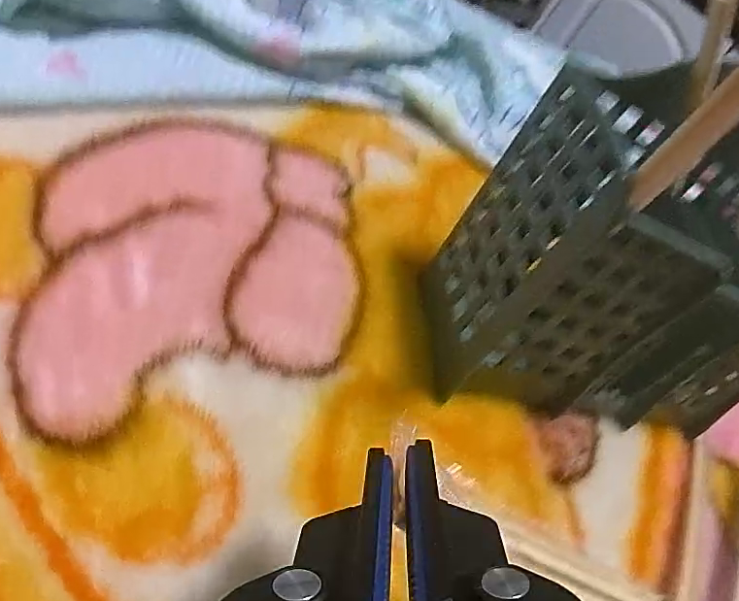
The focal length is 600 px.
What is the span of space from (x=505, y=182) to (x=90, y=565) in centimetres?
19.6

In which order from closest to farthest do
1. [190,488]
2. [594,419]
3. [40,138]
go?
[190,488]
[40,138]
[594,419]

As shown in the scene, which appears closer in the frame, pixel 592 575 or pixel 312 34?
pixel 592 575

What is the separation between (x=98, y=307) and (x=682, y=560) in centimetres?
26.8

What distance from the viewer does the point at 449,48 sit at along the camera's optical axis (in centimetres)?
39.9

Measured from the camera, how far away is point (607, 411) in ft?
0.876

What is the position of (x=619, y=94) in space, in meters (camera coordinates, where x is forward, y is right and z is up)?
(0.210, 0.096, 0.081)

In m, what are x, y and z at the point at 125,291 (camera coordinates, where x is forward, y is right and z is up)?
(0.198, -0.085, 0.004)

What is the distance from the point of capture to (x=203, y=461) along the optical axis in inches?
6.87

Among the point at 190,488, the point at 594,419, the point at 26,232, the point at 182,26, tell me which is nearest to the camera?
the point at 190,488

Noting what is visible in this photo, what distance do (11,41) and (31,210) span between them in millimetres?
112

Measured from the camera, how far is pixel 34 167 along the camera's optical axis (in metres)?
0.211

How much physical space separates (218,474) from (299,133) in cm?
18.6

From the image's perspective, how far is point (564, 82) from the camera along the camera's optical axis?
7.73 inches

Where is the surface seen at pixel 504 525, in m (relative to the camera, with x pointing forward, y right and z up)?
(0.202, 0.048, -0.081)

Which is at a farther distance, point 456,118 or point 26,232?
point 456,118

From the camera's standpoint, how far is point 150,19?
29.1 cm

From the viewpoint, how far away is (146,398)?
0.178 meters

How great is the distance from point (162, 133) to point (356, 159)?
0.101 metres

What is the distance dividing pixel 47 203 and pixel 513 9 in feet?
4.368

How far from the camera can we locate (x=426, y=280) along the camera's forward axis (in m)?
0.268

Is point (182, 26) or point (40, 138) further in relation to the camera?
point (182, 26)

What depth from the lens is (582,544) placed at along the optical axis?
216 millimetres
